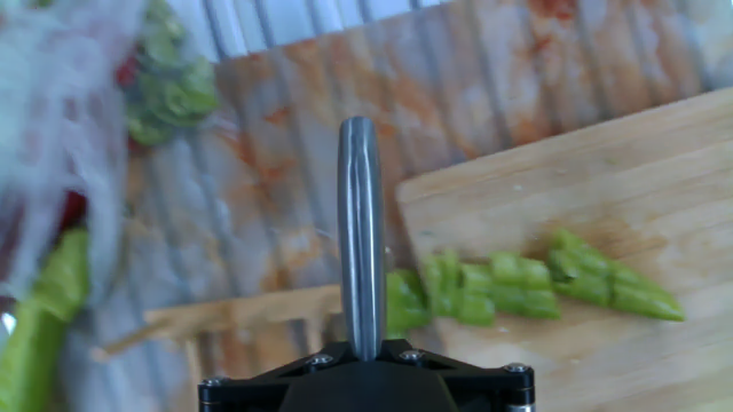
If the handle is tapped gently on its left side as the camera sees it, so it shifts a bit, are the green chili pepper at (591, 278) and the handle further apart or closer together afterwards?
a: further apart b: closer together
b
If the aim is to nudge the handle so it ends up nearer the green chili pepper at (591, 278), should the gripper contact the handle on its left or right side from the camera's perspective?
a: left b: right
a
